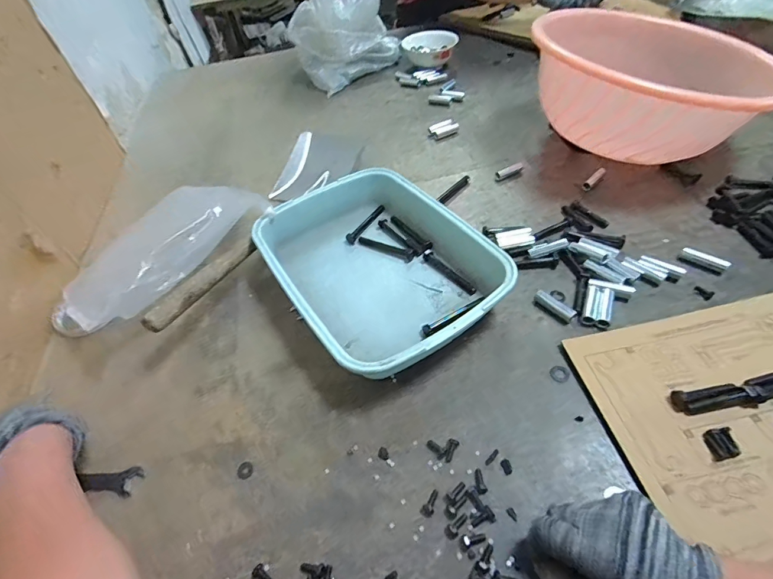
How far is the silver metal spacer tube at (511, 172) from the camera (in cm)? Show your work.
Edge pixels: (495, 177), (523, 166)
Physical size ≈ 5.2 cm
Apparent size = sqrt((523 - 495)^2 + (177 - 166)^2) = 30 px
Focal length ≈ 390 px
Depth = focal length * physical size / apparent size = 390 * 5.2 / 30 = 67.6 cm
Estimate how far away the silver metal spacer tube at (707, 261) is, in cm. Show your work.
Edge pixels: (679, 252), (727, 269)
Physical size ≈ 6.5 cm
Apparent size = sqrt((727 - 679)^2 + (269 - 252)^2) = 51 px
Depth = focal length * physical size / apparent size = 390 * 6.5 / 51 = 49.7 cm
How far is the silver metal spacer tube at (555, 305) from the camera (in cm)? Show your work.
Edge pixels: (534, 294), (573, 319)
Physical size ≈ 5.5 cm
Apparent size = sqrt((573 - 534)^2 + (319 - 294)^2) = 46 px
Depth = focal length * physical size / apparent size = 390 * 5.5 / 46 = 46.6 cm
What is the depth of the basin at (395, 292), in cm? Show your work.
Edge pixels: (326, 184), (441, 349)
Physical size ≈ 26.2 cm
Apparent size = sqrt((441 - 326)^2 + (349 - 184)^2) = 201 px
Depth = focal length * physical size / apparent size = 390 * 26.2 / 201 = 50.8 cm
